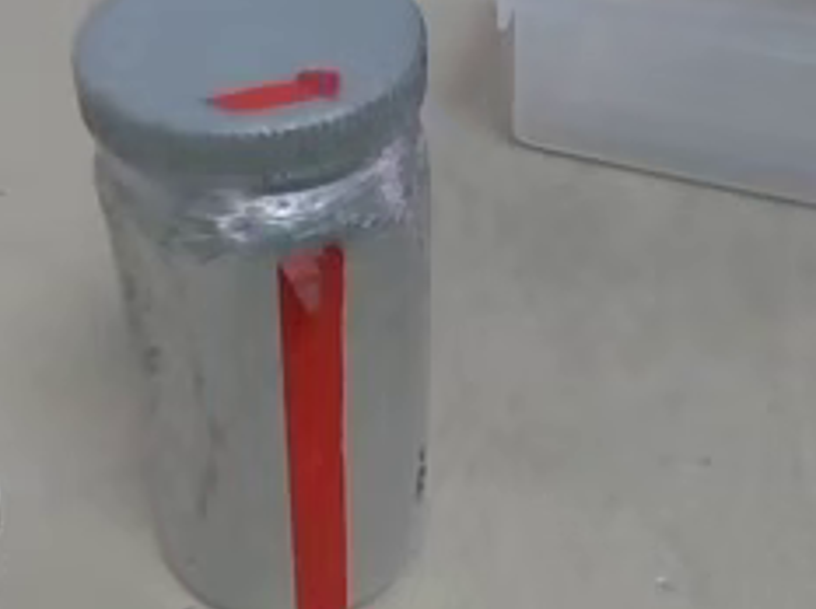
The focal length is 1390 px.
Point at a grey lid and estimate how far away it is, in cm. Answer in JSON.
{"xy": [229, 19], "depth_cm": 19.3}
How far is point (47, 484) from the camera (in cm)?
26.1
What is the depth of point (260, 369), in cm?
20.5
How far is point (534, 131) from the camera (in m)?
0.32
